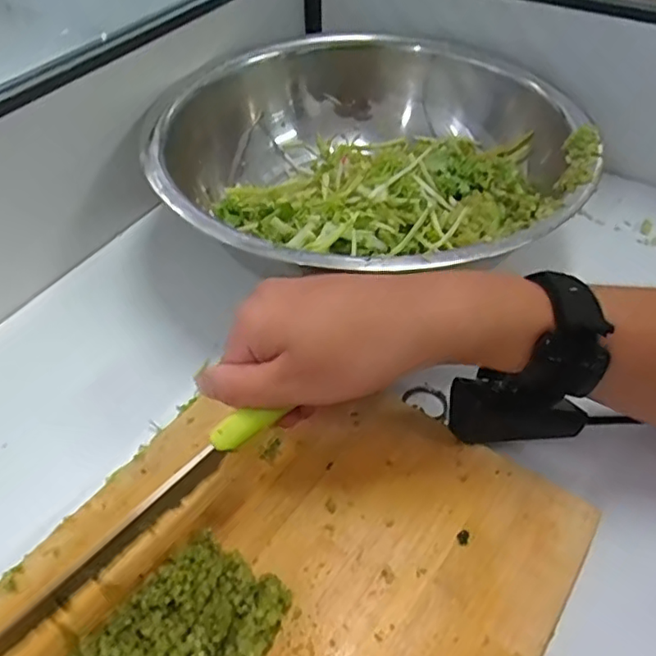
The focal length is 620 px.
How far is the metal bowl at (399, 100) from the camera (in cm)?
45.6
